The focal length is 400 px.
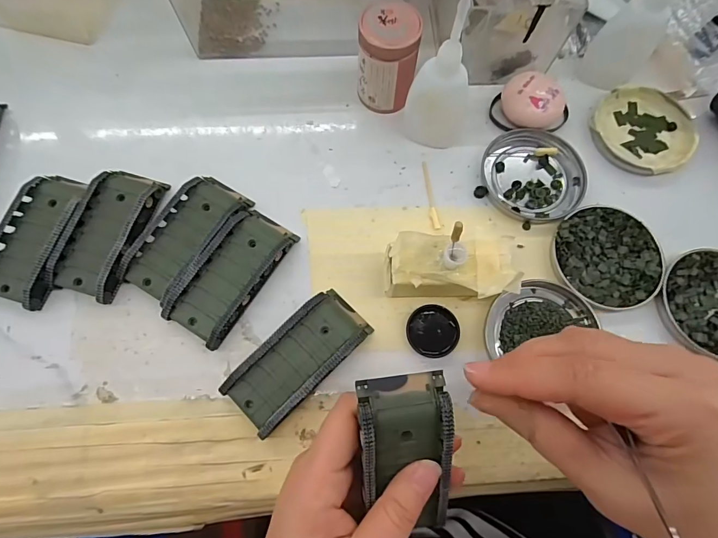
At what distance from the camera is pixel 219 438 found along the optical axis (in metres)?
0.248

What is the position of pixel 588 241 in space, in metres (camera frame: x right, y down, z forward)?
(0.171, -0.020, 0.293)

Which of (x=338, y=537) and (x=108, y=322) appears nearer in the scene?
(x=338, y=537)

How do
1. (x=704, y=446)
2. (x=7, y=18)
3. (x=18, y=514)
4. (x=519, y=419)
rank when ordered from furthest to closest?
(x=7, y=18) > (x=18, y=514) > (x=519, y=419) > (x=704, y=446)

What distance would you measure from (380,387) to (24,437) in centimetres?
23.3

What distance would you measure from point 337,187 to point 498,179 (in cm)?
12.7

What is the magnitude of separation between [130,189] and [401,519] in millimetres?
280

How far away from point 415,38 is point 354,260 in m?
0.161

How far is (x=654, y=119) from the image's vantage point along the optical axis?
1.103 feet

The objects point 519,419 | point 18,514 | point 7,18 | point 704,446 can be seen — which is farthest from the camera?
point 7,18

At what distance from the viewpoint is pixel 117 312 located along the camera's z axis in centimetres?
27.8

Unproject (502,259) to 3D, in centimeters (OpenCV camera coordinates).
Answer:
(9.4, -0.6, 25.7)

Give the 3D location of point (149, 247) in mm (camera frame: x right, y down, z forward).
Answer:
(-146, -15, 281)

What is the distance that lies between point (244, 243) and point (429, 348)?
0.488 feet

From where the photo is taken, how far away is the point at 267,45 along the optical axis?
1.158ft

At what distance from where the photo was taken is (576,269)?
28.5 centimetres

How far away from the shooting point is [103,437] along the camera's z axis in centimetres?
24.5

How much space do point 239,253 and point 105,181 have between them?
11.5cm

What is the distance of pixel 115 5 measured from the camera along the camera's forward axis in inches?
14.50

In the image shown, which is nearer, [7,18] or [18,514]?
[18,514]

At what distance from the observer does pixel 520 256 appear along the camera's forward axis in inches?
11.62

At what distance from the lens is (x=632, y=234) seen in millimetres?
292

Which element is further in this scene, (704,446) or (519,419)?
(519,419)
